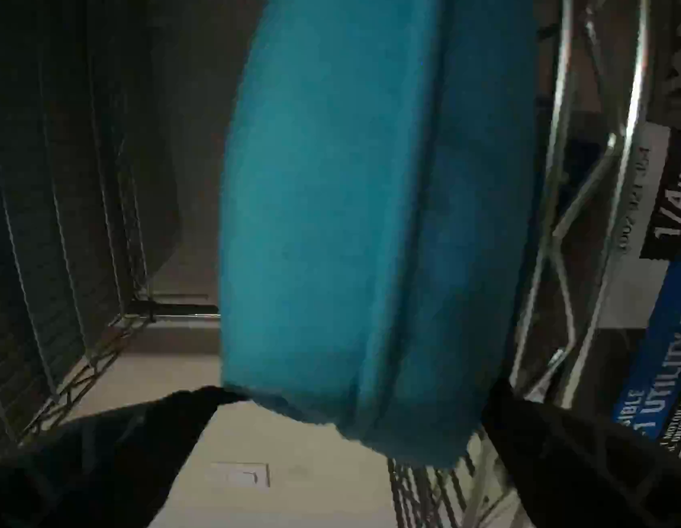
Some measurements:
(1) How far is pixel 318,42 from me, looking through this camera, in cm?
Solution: 7.2 cm.
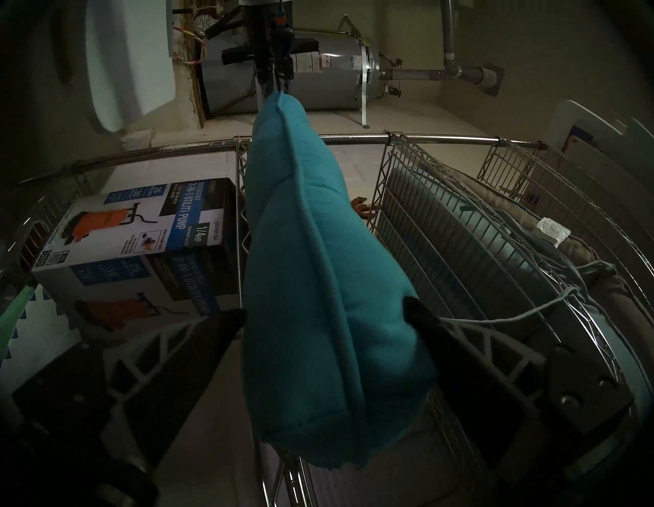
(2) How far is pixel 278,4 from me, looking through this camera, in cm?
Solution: 25.1 cm.
